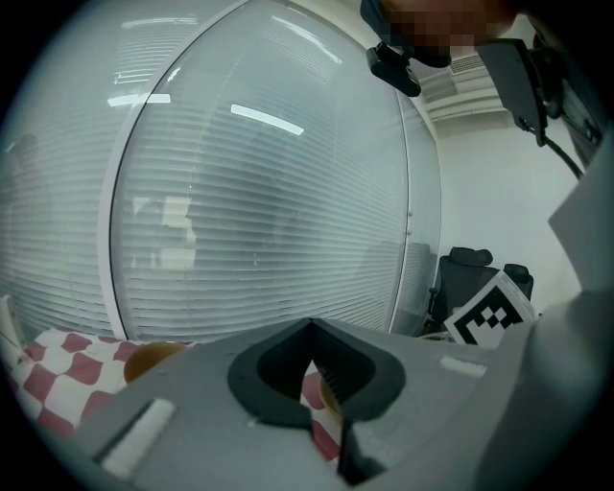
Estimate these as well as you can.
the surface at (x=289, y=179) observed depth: 33.2 cm.
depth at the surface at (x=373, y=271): 55.8 cm.
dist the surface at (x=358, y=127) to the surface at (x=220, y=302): 70.6 cm.
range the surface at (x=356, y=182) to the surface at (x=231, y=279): 46.5 cm.
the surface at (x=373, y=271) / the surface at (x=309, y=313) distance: 31.7 cm.
